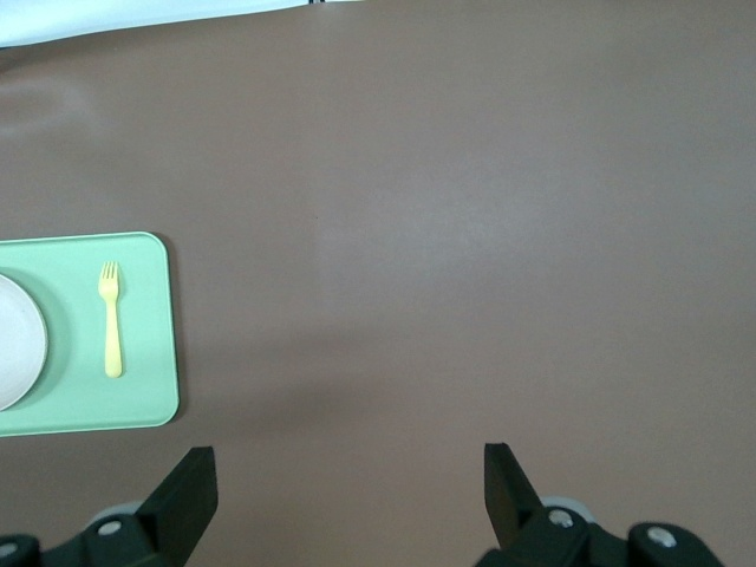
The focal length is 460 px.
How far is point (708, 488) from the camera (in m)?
0.632
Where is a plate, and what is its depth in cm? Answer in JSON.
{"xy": [21, 324], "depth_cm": 61.8}
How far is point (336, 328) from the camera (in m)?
0.627
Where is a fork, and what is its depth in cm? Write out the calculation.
Pixel: (109, 277)
Opposite edges: (107, 262), (112, 377)
Apparent size = √((112 - 107)² + (377 - 262)²) = 115 px
True size ≈ 15.7 cm
Depth = focal length × true size / apparent size = 460 × 15.7 / 115 = 62.8 cm
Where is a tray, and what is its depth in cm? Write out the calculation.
Pixel: (72, 396)
Opposite edges: (78, 237), (90, 429)
Apparent size = √((90 - 78)² + (429 - 237)²) = 192 px
True size ≈ 26.6 cm
Depth = focal length × true size / apparent size = 460 × 26.6 / 192 = 63.7 cm
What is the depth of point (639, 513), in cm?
63.4
